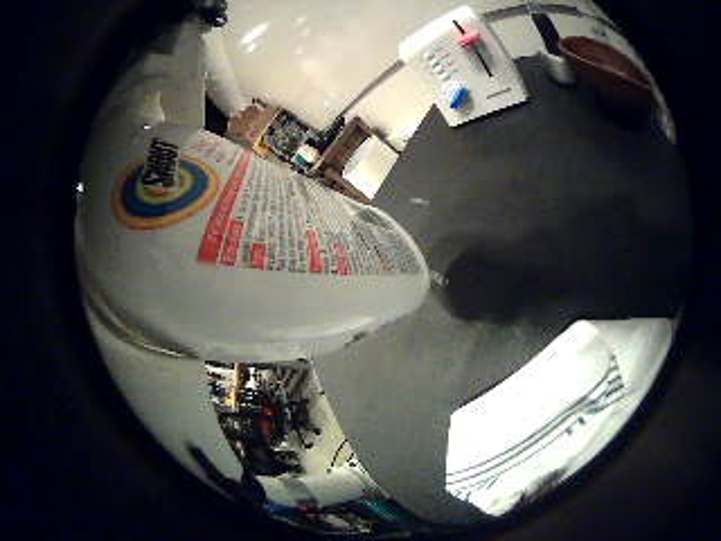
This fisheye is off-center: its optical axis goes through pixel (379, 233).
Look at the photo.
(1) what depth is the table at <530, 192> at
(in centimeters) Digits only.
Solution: 15
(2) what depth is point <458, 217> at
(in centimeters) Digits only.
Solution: 21
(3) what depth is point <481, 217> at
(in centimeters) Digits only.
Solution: 18
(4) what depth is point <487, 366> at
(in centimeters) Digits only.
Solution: 11
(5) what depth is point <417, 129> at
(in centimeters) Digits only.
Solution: 40
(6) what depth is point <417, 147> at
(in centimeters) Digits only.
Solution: 36
